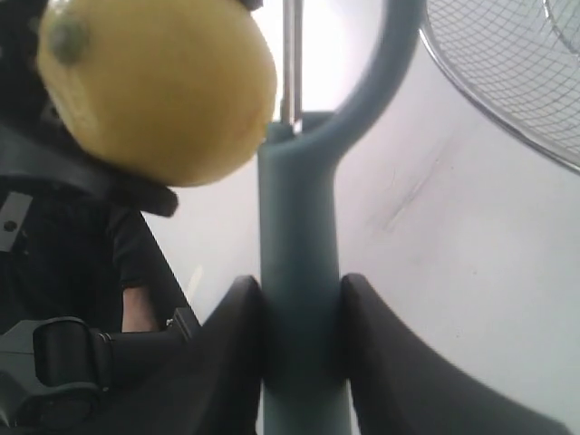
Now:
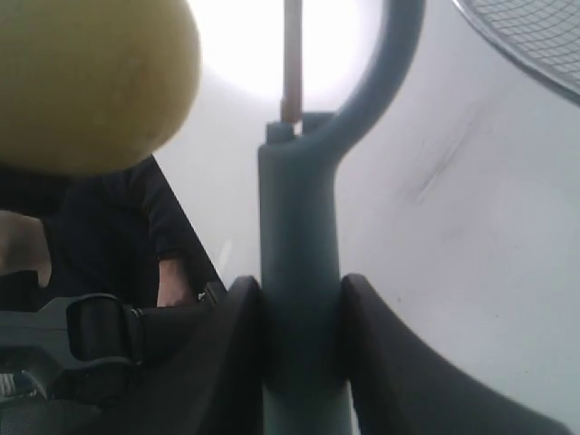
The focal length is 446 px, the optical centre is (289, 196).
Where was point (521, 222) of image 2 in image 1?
[483, 251]
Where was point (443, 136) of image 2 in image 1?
[413, 171]
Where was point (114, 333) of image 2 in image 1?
[81, 357]
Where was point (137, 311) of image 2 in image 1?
[105, 335]
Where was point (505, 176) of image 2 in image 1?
[469, 209]
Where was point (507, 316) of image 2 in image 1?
[471, 337]
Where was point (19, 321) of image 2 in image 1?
out of view
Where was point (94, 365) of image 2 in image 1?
[60, 391]
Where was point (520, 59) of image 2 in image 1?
[484, 107]
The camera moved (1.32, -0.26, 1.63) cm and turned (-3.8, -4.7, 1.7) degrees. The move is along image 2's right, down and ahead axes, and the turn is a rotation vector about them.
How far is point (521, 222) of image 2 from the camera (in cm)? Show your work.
Same point in image 1: (483, 251)
Lens distortion: small
Without the rotation = (483, 251) rotated by (3.8, 4.7, -1.7) degrees = (528, 216)
Parallax in x = 528 − 521 = 7 px, too small to triangulate
Depth by eye ≈ 24.1 cm
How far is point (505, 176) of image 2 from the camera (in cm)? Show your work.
Same point in image 1: (469, 209)
Lens distortion: small
Without the rotation = (469, 209) rotated by (3.8, 4.7, -1.7) degrees = (513, 173)
Parallax in x = 513 − 505 = 8 px, too small to triangulate
Depth by eye ≈ 25.2 cm
